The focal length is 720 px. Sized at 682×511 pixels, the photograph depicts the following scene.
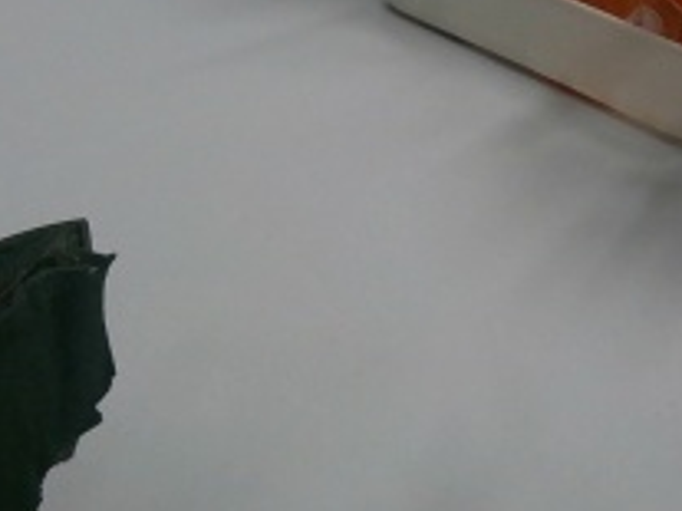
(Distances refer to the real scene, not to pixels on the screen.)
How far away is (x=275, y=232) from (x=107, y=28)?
0.536ft

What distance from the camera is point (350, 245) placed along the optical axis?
10.43 inches

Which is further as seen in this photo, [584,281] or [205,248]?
[584,281]

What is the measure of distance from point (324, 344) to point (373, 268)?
4.2 centimetres

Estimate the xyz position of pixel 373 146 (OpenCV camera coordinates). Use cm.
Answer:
(1.5, -4.9, 31.7)

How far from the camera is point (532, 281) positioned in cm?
26.8

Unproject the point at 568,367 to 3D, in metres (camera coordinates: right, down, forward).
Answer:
(0.077, 0.038, 0.239)

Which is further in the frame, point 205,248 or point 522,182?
point 522,182

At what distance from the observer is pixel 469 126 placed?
34.7 cm

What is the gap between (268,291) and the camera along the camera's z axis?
0.784ft

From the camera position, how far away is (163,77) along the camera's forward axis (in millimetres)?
327

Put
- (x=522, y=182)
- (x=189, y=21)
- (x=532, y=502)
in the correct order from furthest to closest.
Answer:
(x=189, y=21), (x=522, y=182), (x=532, y=502)

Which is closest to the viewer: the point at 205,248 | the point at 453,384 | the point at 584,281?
the point at 453,384

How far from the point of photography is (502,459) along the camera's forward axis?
20.7 cm

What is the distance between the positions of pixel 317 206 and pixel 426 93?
0.392 ft

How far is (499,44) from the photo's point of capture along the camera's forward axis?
39.9cm

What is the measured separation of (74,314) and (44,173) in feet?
0.662

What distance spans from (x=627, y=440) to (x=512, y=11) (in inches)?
9.82

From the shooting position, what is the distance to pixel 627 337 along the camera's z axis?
256 millimetres

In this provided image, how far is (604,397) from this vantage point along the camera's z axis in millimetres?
232

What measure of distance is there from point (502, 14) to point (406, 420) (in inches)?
10.28

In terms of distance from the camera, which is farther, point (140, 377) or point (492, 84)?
point (492, 84)

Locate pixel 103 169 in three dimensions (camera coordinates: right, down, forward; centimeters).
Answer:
(-8.8, -3.2, 27.0)
